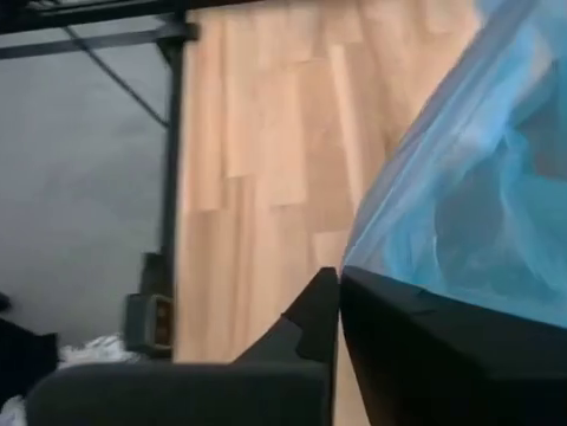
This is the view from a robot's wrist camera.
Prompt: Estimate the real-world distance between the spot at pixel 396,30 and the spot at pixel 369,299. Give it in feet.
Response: about 1.6 feet

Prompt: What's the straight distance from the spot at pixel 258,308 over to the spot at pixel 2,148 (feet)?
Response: about 5.1 feet

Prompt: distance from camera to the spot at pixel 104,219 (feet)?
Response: about 4.3 feet

